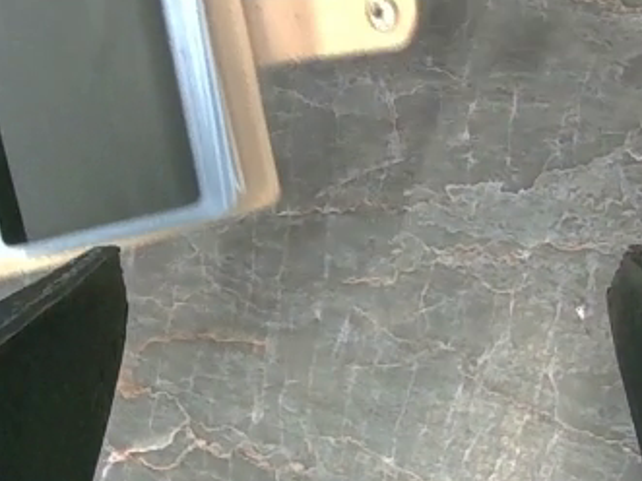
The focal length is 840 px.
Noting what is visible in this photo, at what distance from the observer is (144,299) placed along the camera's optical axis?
34.2 cm

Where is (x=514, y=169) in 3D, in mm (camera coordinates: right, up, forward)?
(63, 23, 265)

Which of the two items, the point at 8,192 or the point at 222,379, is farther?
the point at 222,379

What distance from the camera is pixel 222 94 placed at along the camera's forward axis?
0.24 m

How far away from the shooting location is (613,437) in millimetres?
232

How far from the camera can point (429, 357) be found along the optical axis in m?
0.27

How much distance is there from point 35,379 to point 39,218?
0.411ft

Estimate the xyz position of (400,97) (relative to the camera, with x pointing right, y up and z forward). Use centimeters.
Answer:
(2.9, 5.1, 29.5)

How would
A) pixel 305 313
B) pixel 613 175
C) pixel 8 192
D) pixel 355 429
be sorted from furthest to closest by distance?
pixel 305 313
pixel 355 429
pixel 613 175
pixel 8 192

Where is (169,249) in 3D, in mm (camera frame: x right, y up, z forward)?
(-60, -3, 341)

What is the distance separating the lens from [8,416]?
0.346ft

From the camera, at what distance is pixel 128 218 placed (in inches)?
9.36

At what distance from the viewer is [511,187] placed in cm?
26.5

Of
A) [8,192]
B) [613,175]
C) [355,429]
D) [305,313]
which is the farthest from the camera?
[305,313]

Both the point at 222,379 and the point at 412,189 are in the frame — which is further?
the point at 222,379

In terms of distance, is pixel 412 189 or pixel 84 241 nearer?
pixel 84 241

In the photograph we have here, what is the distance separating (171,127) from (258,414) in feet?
0.37

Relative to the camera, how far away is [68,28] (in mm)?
222

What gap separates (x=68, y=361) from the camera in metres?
0.12

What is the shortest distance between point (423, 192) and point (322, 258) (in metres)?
0.04

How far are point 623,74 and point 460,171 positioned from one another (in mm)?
60

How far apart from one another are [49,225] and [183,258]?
0.348ft

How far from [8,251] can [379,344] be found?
118mm
